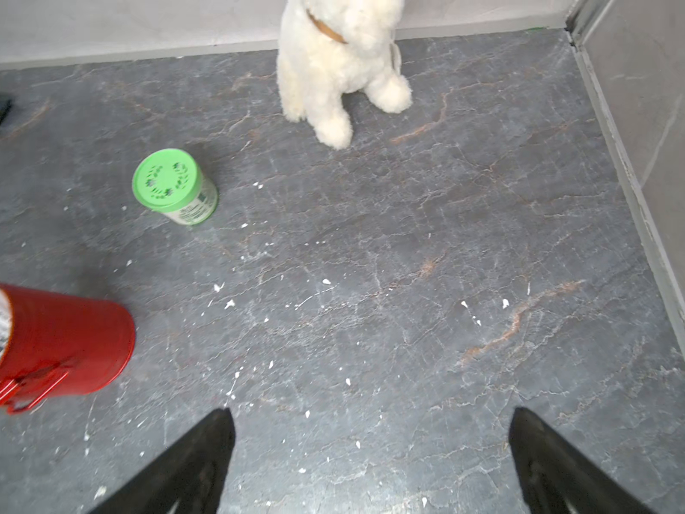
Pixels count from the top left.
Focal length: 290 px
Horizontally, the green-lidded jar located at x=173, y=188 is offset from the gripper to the left.
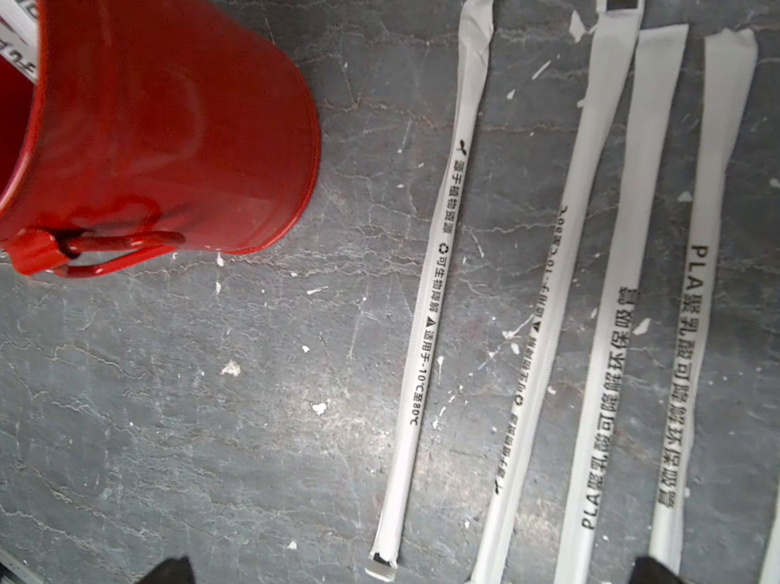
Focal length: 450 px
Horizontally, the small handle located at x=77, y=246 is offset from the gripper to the left.
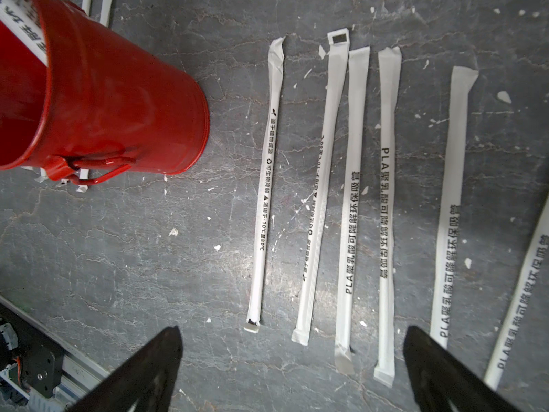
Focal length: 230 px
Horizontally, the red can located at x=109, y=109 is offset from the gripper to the left.
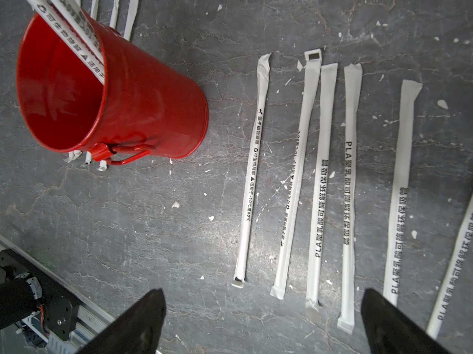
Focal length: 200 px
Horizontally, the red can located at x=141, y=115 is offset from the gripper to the left.
